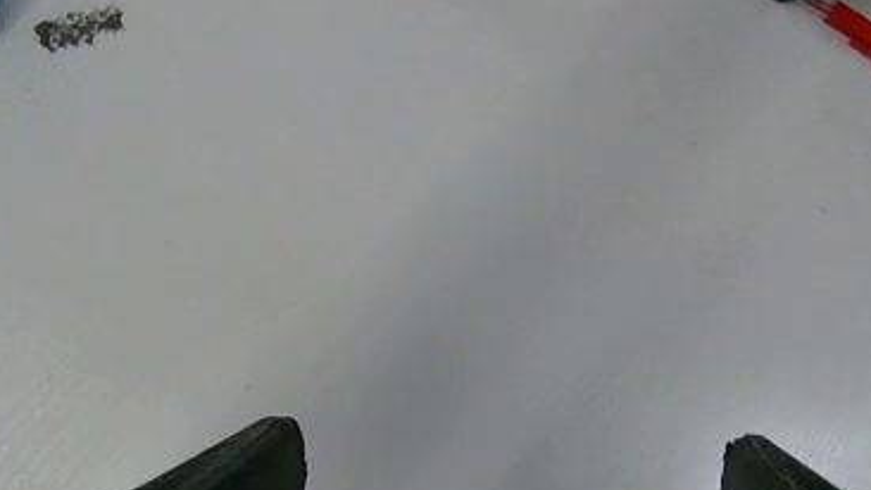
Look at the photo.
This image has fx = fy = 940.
Q1. how far do the fingers have to go forward to get to the red pen
A1. 28.0 cm

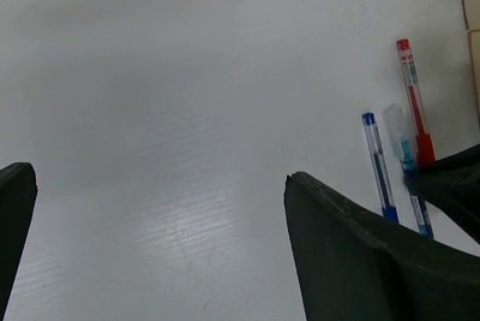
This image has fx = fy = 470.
Q2. how far do the fingers have to go forward to get to the blue pen located at 370,122
A2. 16.0 cm

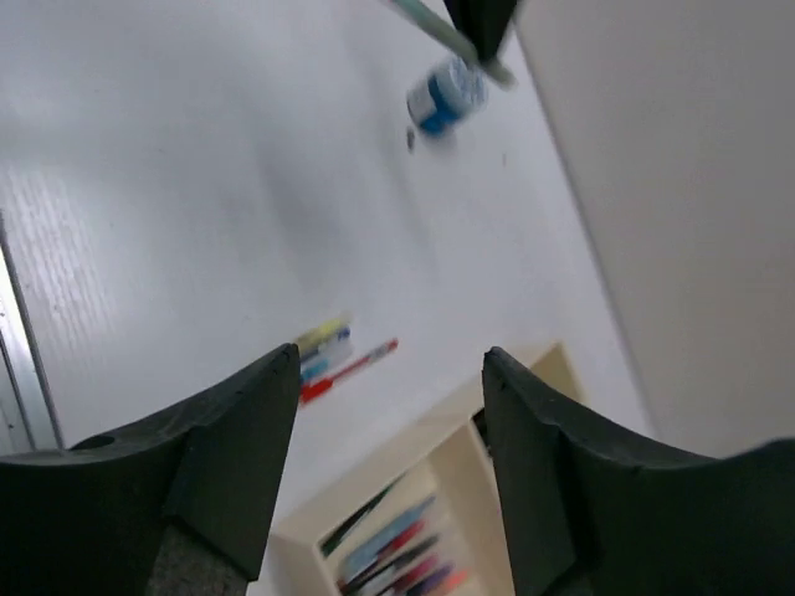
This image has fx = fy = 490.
Q3. how far do the fingers have to go forward to get to the red pen located at 311,391
A3. 11.5 cm

